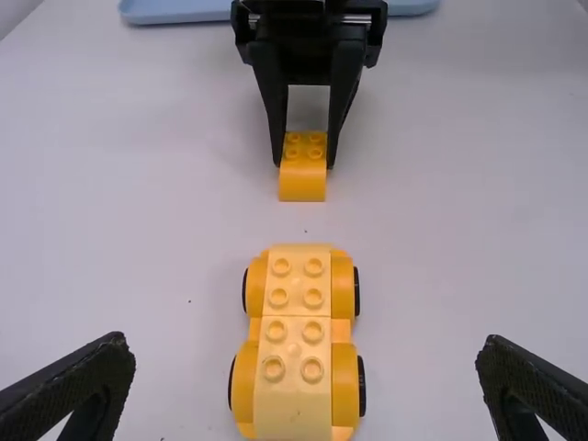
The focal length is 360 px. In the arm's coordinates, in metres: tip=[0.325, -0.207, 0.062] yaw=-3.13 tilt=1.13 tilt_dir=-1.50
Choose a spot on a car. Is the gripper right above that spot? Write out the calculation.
Car: pixel (296, 341)
Going straight down, the gripper lands at: (324, 403)
Offset right in the picture ≈ -0.011 m
Offset up in the picture ≈ 0.024 m
Picture right, in the arm's axes = (cos(yaw), sin(yaw)) = (cos(-3.13), sin(-3.13)) = (-1.000, -0.012)
Picture up, in the arm's axes = (-sin(yaw), cos(yaw)) = (0.012, -1.000)
Move = offset right × picture right + offset up × picture up = -0.011 × (-1.000, -0.012) + 0.024 × (0.012, -1.000) = (0.011, -0.024) m
Target = tip + move = (0.325, -0.207) + (0.011, -0.024) = (0.336, -0.231) m
Length of the move = √(0.011² + (-0.024)²) = 0.026 m
Lined up (within 0.02 m)? 0.026 ≥ 0.02, so no
